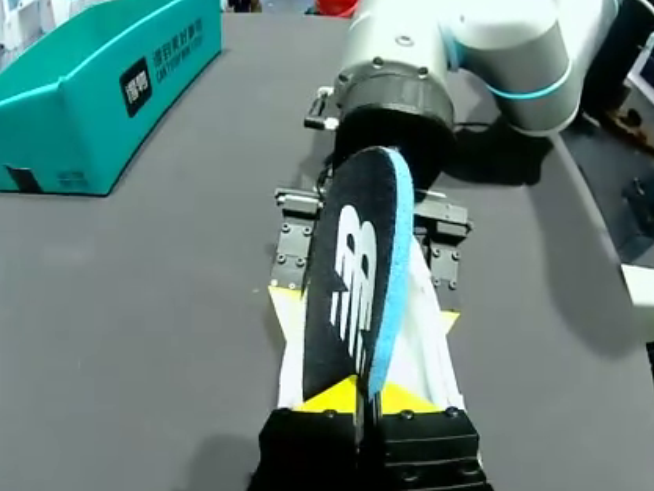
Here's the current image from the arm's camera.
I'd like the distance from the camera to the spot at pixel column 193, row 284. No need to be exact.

~258 mm

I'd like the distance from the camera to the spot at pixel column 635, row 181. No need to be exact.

~1705 mm

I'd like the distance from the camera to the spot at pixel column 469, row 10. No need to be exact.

~213 mm

